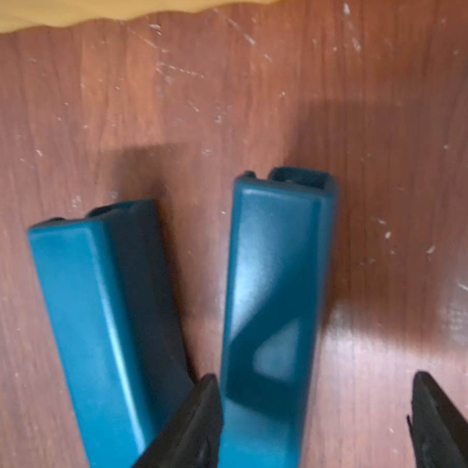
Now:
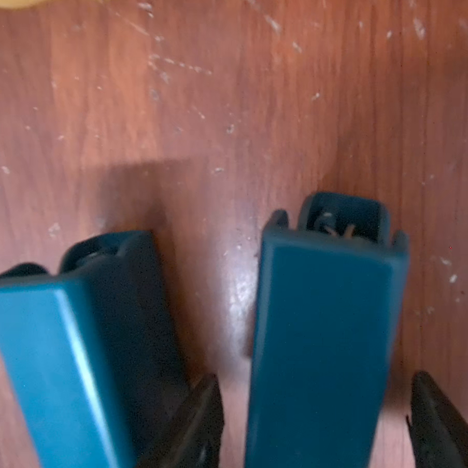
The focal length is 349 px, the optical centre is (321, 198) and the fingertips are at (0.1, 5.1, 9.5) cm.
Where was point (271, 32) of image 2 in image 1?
[249, 46]
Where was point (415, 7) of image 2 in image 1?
[353, 29]
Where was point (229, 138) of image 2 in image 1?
[217, 126]
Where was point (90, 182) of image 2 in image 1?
[107, 162]
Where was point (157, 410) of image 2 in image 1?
[157, 342]
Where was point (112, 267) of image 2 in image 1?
[126, 218]
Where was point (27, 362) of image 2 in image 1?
[61, 294]
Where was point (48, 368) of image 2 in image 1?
[77, 300]
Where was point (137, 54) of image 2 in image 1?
[148, 62]
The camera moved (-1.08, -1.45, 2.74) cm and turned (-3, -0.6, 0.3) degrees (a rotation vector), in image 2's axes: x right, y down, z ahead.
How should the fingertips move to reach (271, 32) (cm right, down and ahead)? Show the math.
Match in image 1: (249, 46)
Lens distortion: small
With the camera's turn undone = (249, 46) rotated by (3, 0.6, -0.3) degrees = (250, 24)
Shift in x = 250 − 271 = -21 px
Pixels from centre = 250 − 321 = -71 px
Depth = (focal length × move right − pixels from centre × move ahead) ÷ shift = (349 × (-1.08) − (-71) × 2.74) ÷ (-21) = (-376.92 − (-194.54)) ÷ (-21) = -182.38 ÷ (-21) = 8.7 cm
Right of the camera ≈ -1.2 cm
Down from the camera ≈ -3.8 cm
Offset = (right, down, depth) − fingertips = (-1.2, -3.8, 8.7) − (0.1, 5.1, 9.5) = (-1.3, -8.9, -0.8) cm
Between the fingers? no
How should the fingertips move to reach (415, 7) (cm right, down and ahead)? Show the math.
Match in image 1: (353, 29)
Lens distortion: small
With the camera's turn undone = (353, 29) rotated by (3, 0.6, -0.3) degrees = (357, 5)
Shift in x = 357 − 415 = -58 px
Pixels from centre = 357 − 321 = 36 px
Depth = (focal length × move right − pixels from centre × move ahead) ÷ shift = (349 × (-1.08) − 36 × 2.74) ÷ (-58) = (-376.92 − 98.64) ÷ (-58) = -475.56 ÷ (-58) = 8.2 cm
Right of the camera ≈ 2.2 cm
Down from the camera ≈ -4.2 cm
Offset = (right, down, depth) − fingertips = (2.2, -4.2, 8.2) − (0.1, 5.1, 9.5) = (2.1, -9.3, -1.3) cm
Between the fingers? no
